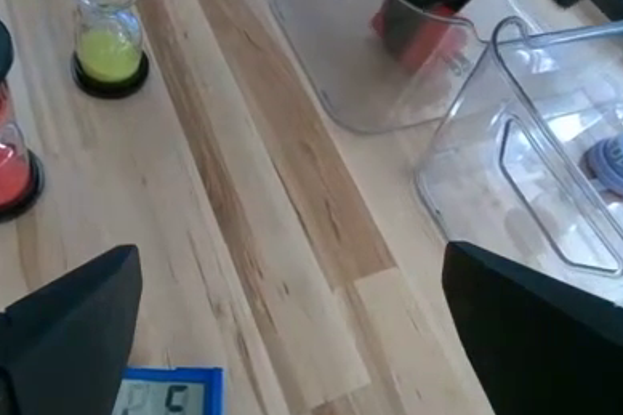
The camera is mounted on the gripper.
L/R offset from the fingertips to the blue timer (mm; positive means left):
+47
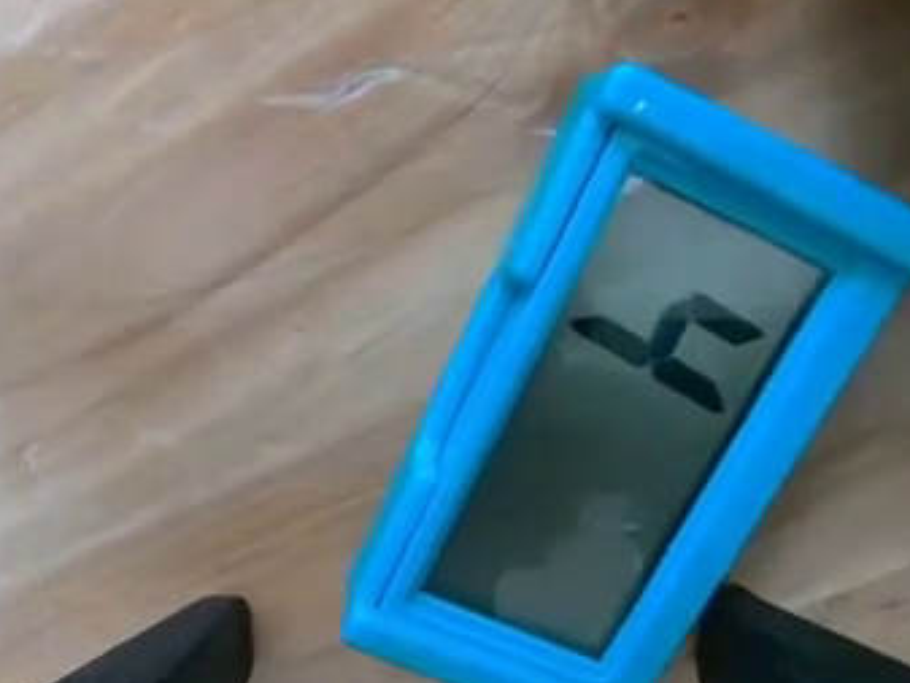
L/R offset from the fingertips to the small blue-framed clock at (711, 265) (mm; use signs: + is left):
-19
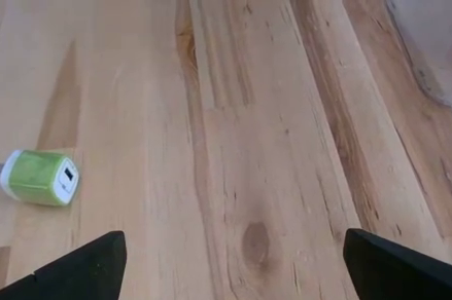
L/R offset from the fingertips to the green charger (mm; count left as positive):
+114
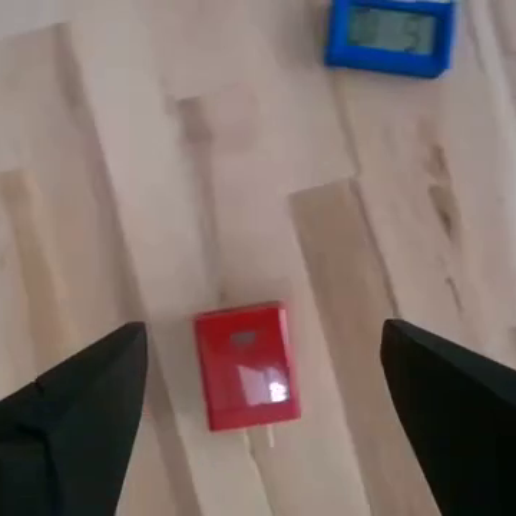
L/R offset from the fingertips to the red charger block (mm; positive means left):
+5
